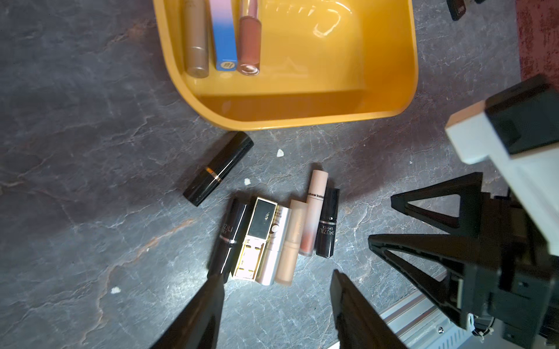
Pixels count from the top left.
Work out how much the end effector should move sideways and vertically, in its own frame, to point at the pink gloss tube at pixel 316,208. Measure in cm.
It's 4.4 cm right and 4.7 cm down in the gripper's frame.
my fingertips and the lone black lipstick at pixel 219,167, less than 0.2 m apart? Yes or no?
Yes
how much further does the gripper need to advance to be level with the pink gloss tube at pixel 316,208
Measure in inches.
4.8 in in the pointing direction.
